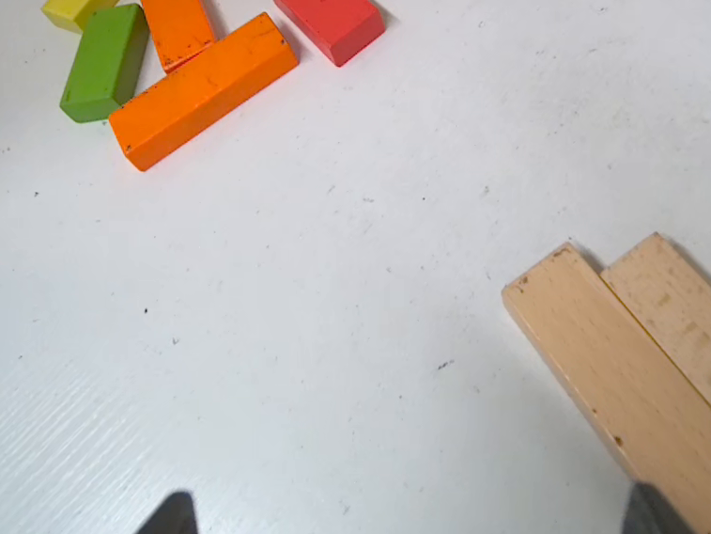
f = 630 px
What's the range from the camera to the spot at (526,507)? (Unit: m)
approx. 0.205 m
Quick check: how far is the spot at (465,438) from the spot at (368,200)? (Unit: m)
approx. 0.095 m
What's the depth of the spot at (689,337) in this frame? (Unit: m)
approx. 0.195 m
